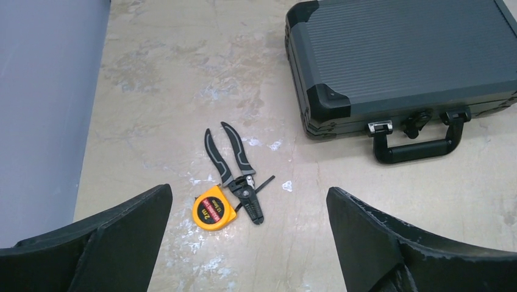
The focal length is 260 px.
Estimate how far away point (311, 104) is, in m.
0.356
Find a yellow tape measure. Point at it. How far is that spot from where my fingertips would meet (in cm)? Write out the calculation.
Where the fingertips would meet: pixel (248, 190), depth ≈ 14.8 cm
Yellow tape measure: pixel (214, 213), depth ≈ 38.3 cm
Ahead = object depth − fingertip depth = 38.3 − 14.8 = 23.5 cm
Right of the fingertips ≈ -6.2 cm
Down from the fingertips ≈ 7.2 cm
Distance = √(ahead² + right² + down²) = √(23.5² + (-6.2)² + 7.2²) = 25.3 cm
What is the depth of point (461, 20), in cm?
38.7
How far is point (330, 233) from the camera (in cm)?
38.8
